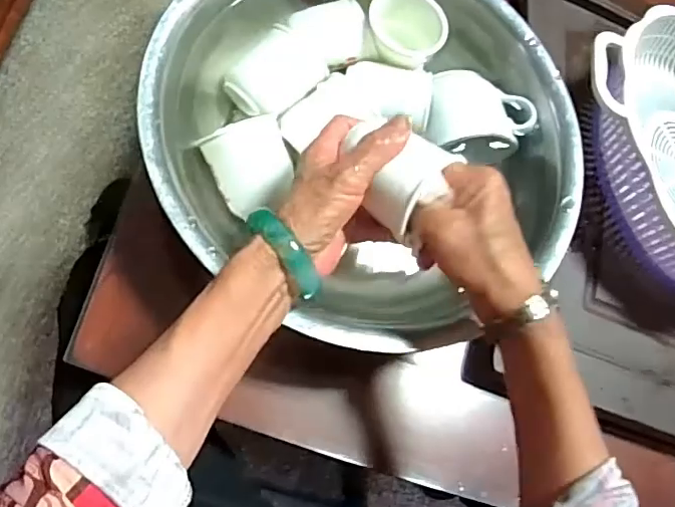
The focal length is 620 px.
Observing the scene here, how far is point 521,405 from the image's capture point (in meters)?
0.354

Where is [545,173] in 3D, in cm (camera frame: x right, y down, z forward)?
(18.0, -6.4, 49.8)

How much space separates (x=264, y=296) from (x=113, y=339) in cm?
15.9

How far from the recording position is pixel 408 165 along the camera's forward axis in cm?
37.9

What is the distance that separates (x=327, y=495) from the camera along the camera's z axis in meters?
0.904

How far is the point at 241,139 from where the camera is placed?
47.3cm

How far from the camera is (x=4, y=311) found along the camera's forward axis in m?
0.939

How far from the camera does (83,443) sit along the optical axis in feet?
0.932

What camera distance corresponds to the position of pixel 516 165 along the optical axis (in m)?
0.511

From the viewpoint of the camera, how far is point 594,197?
0.570 meters

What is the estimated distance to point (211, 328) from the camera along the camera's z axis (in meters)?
0.339

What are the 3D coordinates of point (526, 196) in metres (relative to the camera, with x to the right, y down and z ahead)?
(0.161, -0.045, 0.499)

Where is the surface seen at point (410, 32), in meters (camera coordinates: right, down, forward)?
(0.074, -0.186, 0.514)

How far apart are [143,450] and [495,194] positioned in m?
0.247
